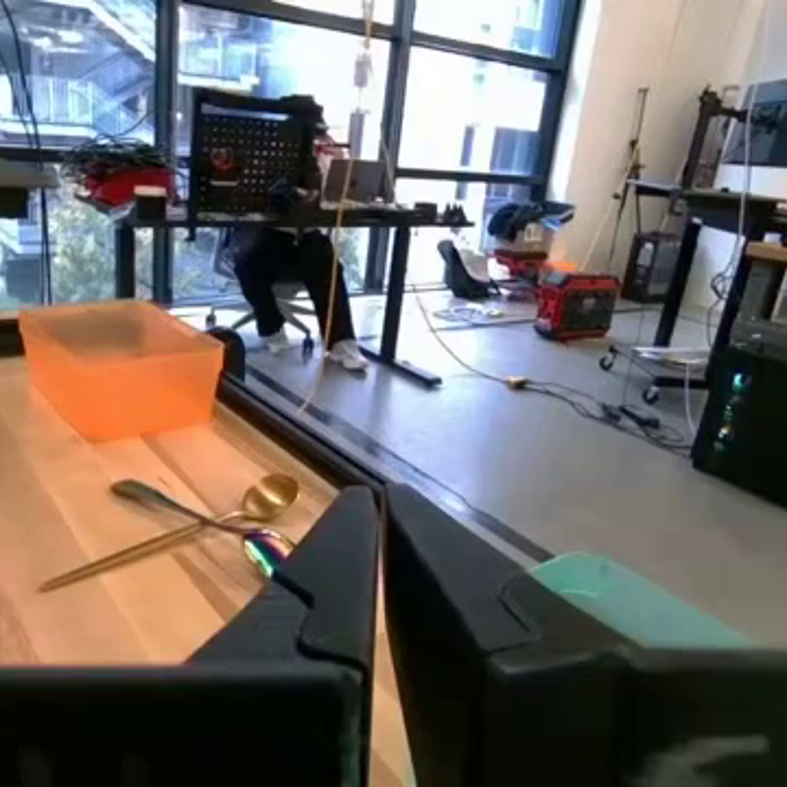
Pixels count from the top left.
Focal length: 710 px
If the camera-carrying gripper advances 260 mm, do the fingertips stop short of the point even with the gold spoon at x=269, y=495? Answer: yep
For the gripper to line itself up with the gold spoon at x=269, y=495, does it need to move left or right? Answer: left
